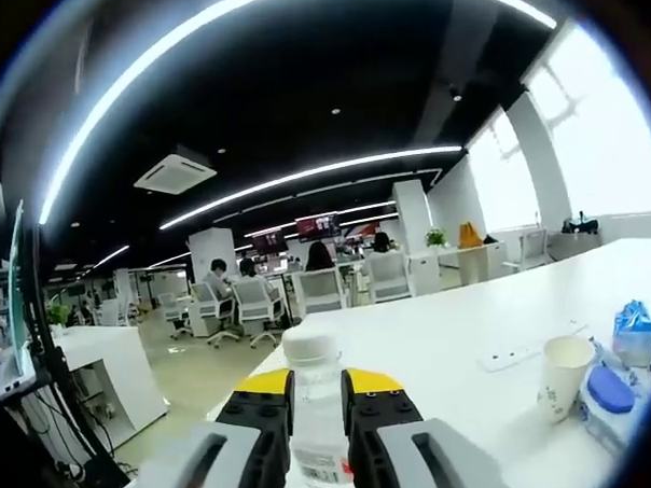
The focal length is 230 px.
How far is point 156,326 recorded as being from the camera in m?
3.962

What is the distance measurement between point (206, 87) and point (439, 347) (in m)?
2.851

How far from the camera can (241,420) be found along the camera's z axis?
2.30 inches

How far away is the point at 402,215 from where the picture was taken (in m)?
4.853

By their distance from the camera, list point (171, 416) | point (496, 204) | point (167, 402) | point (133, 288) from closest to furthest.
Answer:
point (171, 416) < point (167, 402) < point (496, 204) < point (133, 288)

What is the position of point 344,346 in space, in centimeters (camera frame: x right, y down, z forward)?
(4.7, 25.0, 52.3)

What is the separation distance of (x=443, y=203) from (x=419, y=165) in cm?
121.1

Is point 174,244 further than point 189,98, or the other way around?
point 174,244

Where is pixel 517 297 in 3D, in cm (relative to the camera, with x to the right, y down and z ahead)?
(58.5, 14.7, 49.7)

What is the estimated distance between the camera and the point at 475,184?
3.750 metres

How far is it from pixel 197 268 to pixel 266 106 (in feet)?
11.752

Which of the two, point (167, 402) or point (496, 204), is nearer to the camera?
point (167, 402)

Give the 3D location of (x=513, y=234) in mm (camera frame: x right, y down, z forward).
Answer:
(2736, -213, 2505)

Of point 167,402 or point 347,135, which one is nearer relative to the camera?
point 167,402

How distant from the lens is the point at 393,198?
5.126 meters

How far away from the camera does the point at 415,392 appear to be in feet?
0.888

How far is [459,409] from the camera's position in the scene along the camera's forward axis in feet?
0.645

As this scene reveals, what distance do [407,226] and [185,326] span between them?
5044 mm

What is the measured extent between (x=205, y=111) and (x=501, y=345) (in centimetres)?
315.7

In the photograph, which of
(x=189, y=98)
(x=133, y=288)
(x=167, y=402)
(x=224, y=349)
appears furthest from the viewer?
(x=133, y=288)

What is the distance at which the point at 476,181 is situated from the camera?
3.698 meters

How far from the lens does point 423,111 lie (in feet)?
9.557

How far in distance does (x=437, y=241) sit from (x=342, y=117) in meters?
2.377
